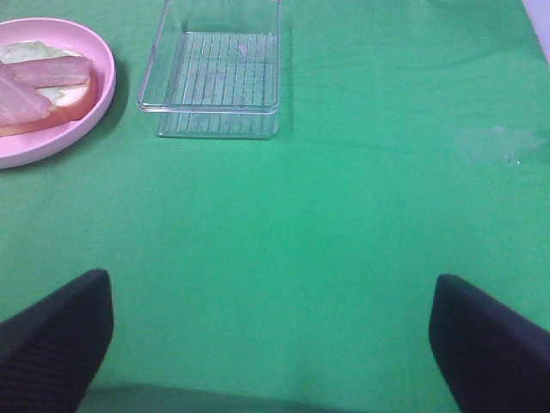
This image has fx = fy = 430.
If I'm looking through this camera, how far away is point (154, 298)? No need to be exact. 13 inches
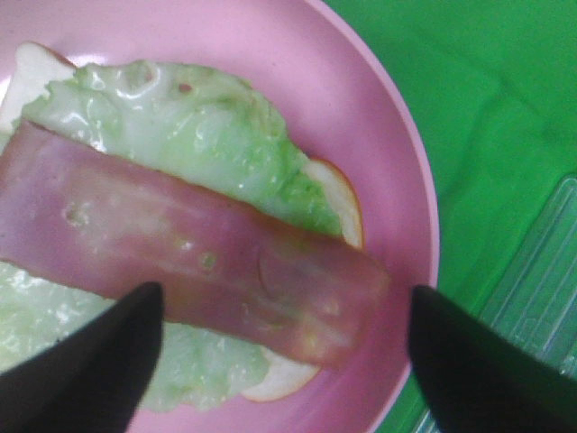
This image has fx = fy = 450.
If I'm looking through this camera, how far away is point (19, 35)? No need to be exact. 6 inches
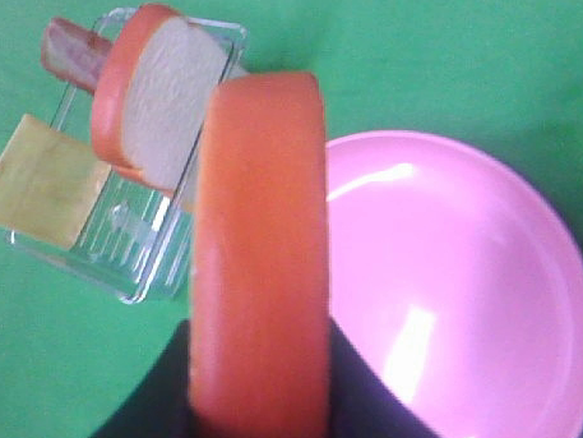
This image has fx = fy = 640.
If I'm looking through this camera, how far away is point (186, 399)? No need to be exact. 3 inches
